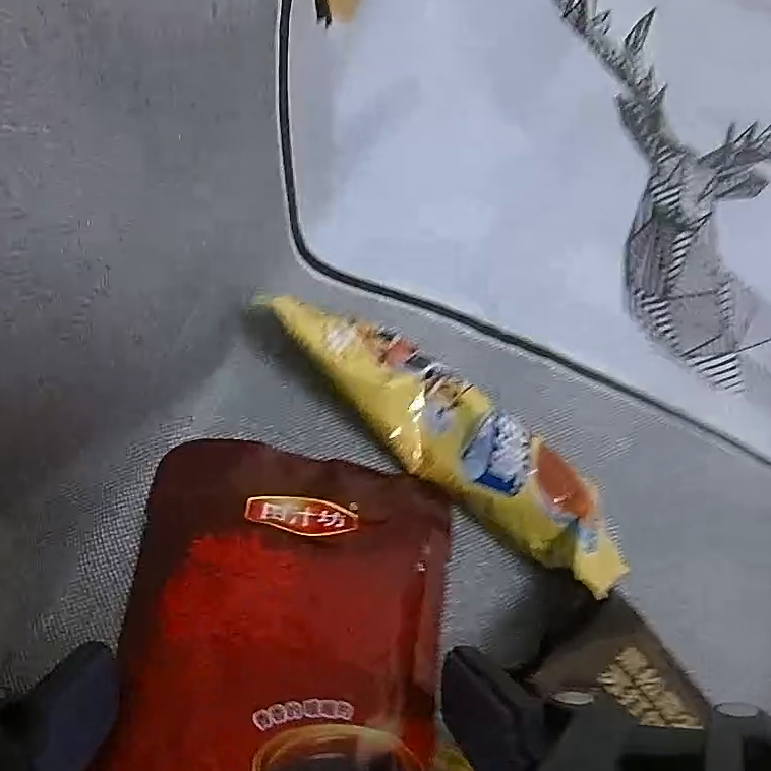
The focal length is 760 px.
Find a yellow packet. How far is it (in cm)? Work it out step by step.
Position in the image: (437, 424)
Opposite edges: (417, 474), (478, 388)
Span in pixels = sqrt((478 - 417)^2 + (474 - 388)^2) = 105 px
Physical span ≈ 2.8 cm
Depth = focal length * physical span / span in pixels = 760 * 2.8 / 105 = 20.3 cm
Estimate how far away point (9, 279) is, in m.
0.11
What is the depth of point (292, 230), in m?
0.23
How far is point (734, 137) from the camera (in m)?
0.28
